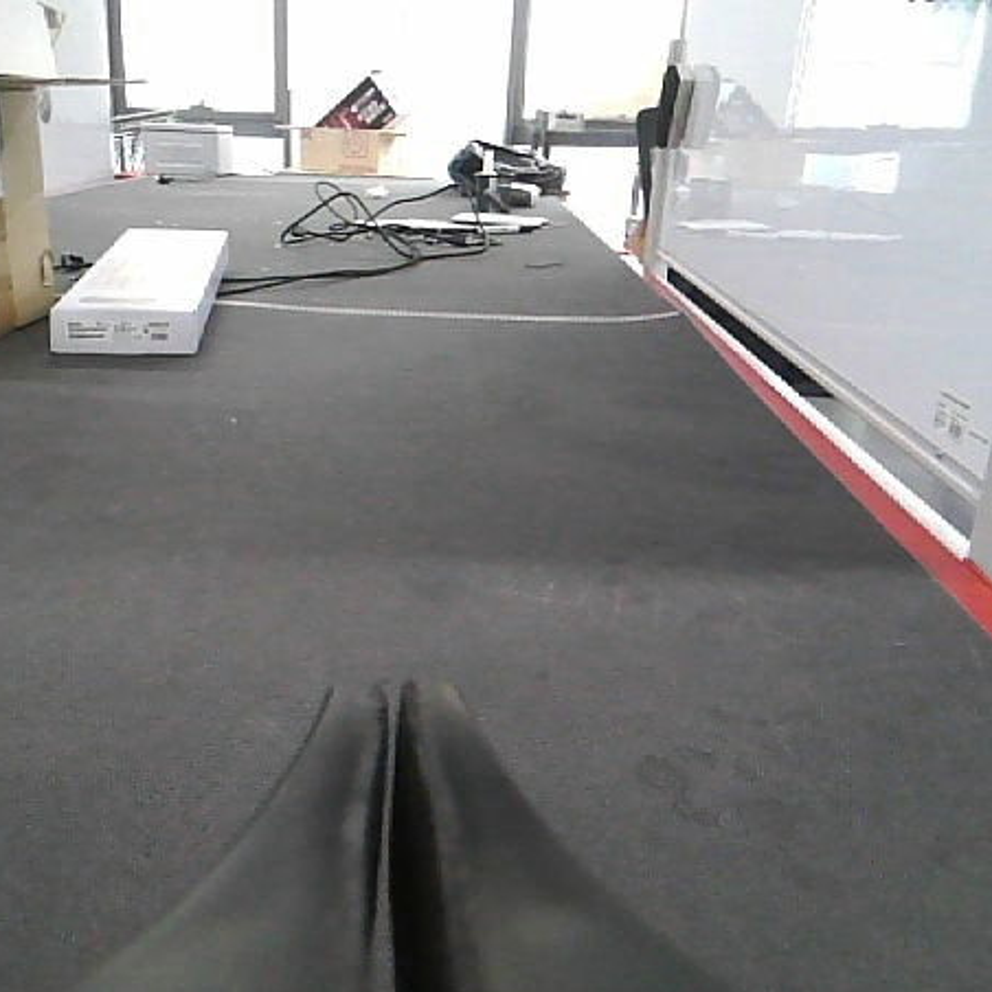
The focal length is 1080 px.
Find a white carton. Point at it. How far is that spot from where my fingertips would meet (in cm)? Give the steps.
Where the fingertips would meet: pixel (394, 761), depth ≈ 12.0 cm
White carton: pixel (143, 301), depth ≈ 107.5 cm
Forward = object depth − fingertip depth = 107.5 − 12.0 = 95.5 cm
Right of the fingertips ≈ -24.8 cm
Down from the fingertips ≈ -21.8 cm
Distance = √(forward² + right² + down²) = √(95.5² + (-24.8)² + (-21.8)²) = 101.0 cm
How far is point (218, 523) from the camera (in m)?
0.66
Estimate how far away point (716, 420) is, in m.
0.90
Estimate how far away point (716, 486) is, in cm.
74.6
